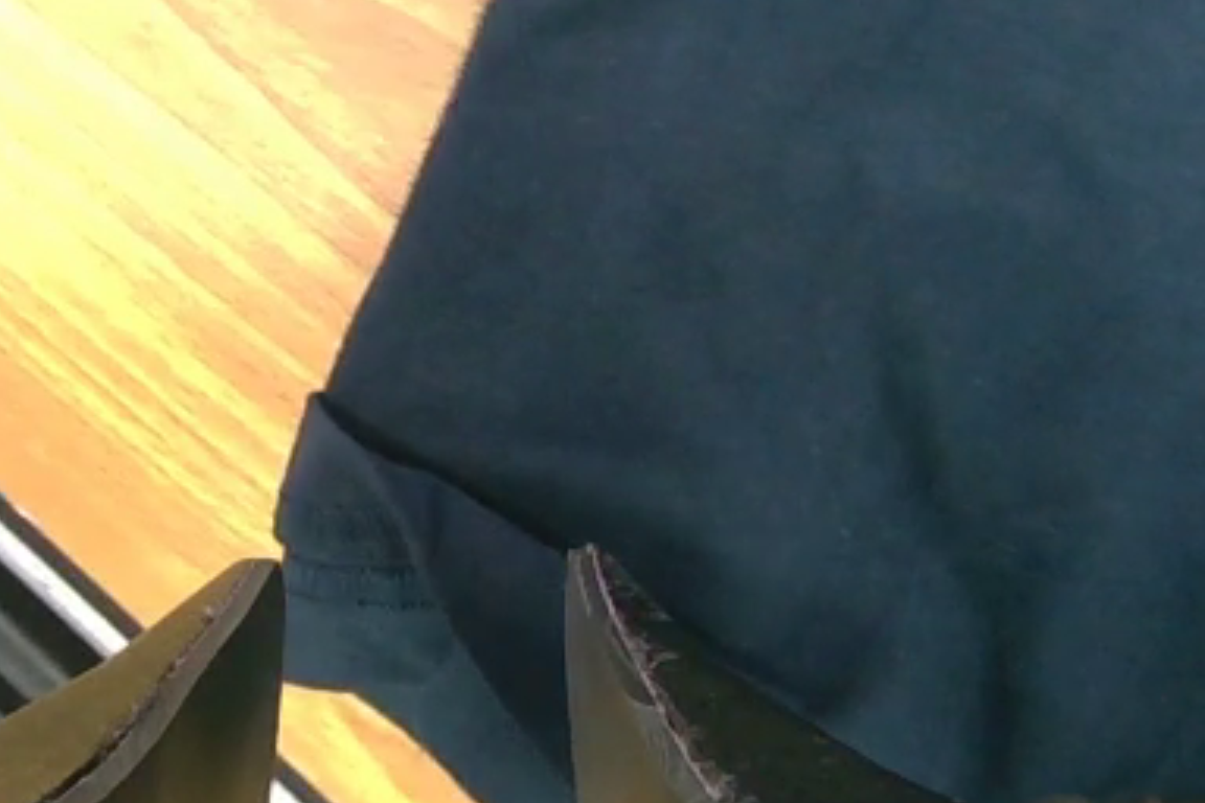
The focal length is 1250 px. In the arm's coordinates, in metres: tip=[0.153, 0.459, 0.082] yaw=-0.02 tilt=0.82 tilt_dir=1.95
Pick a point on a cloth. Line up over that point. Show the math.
Cloth: at (930, 246)
Where the gripper would land: (537, 518)
Gap right in the picture ≈ 0.054 m
Gap up in the picture ≈ 0.040 m
Picture right, in the arm's axes = (cos(yaw), sin(yaw)) = (cos(-0.02), sin(-0.02)) = (1.000, -0.020)
Picture up, in the arm's axes = (-sin(yaw), cos(yaw)) = (0.020, 1.000)
Move = gap right × picture right + gap up × picture up = 0.054 × (1.000, -0.020) + 0.040 × (0.020, 1.000) = (0.055, 0.039) m
Target = tip + move = (0.153, 0.459) + (0.055, 0.039) = (0.208, 0.498) m
Length of the move = √(0.055² + 0.039²) = 0.067 m
Lined up before the move (within 0.02 m)? 0.067 ≥ 0.02, so no
